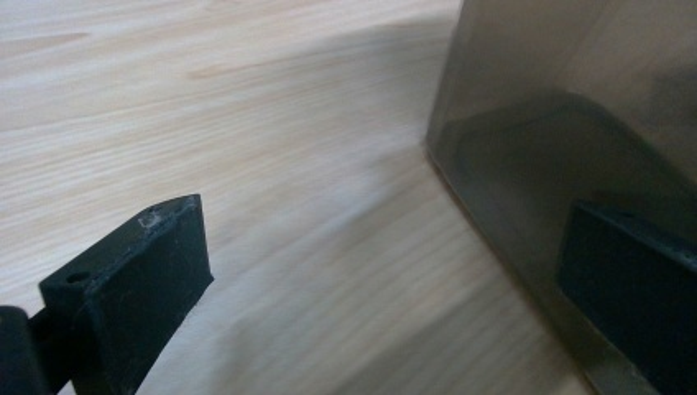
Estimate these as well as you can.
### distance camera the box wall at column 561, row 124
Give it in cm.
9.1 cm.

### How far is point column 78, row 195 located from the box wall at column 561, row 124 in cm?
I'd say 16.4 cm.

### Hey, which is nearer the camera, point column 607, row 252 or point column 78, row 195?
Point column 607, row 252 sits closer.

